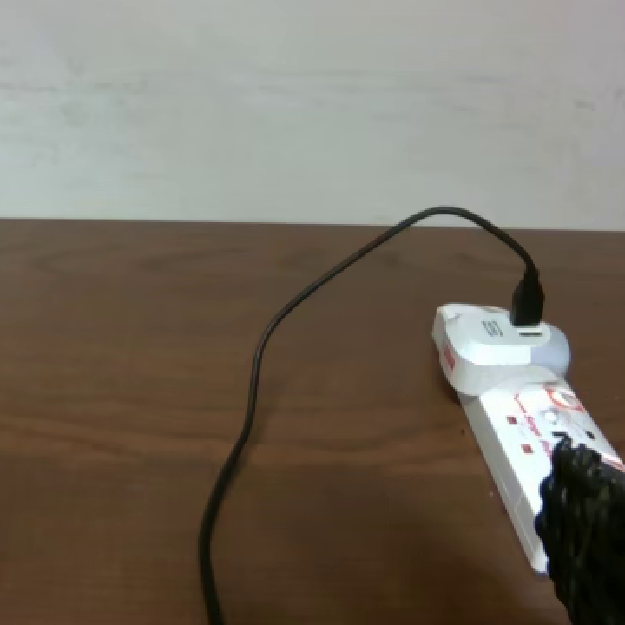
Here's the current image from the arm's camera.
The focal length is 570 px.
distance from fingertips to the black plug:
29 centimeters
